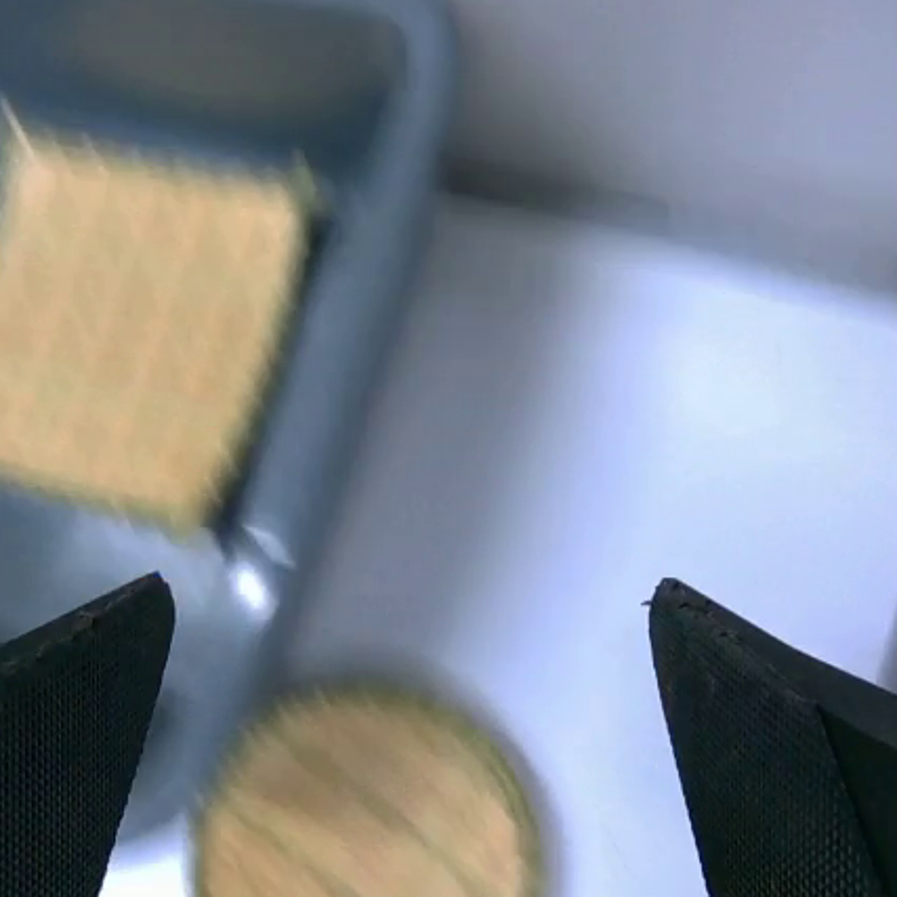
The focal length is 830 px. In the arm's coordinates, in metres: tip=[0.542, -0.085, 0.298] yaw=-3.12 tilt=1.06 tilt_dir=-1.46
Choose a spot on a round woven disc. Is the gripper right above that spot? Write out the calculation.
Round woven disc: pixel (368, 845)
Where the gripper would land: (516, 621)
Offset right in the image ≈ -0.076 m
Offset up in the image ≈ -0.112 m
Image right, in the arm's axes = (cos(yaw), sin(yaw)) = (cos(-3.12), sin(-3.12)) = (-1.000, -0.022)
Image up, in the arm's axes = (-sin(yaw), cos(yaw)) = (0.022, -1.000)
Move = offset right × image right + offset up × image up = -0.076 × (-1.000, -0.022) + (-0.112) × (0.022, -1.000) = (0.074, 0.114) m
Target = tip + move = (0.542, -0.085) + (0.074, 0.114) = (0.616, 0.029) m
Length of the move = √(0.074² + 0.114²) = 0.136 m
Lined up (within 0.02 m)? 0.136 ≥ 0.02, so no
